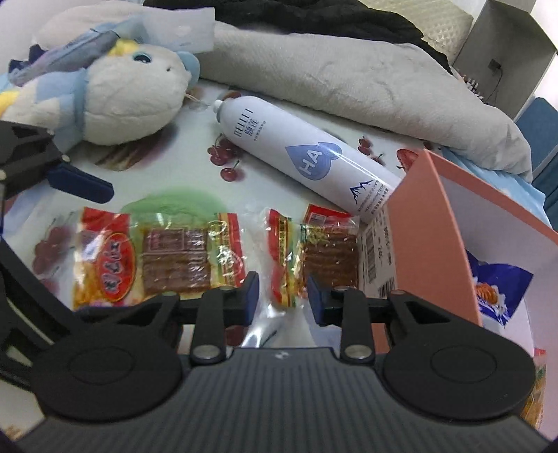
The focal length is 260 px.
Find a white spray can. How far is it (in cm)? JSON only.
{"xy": [338, 172], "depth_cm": 23.1}
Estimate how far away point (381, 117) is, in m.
0.35
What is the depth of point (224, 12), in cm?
38.2
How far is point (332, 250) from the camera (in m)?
0.22
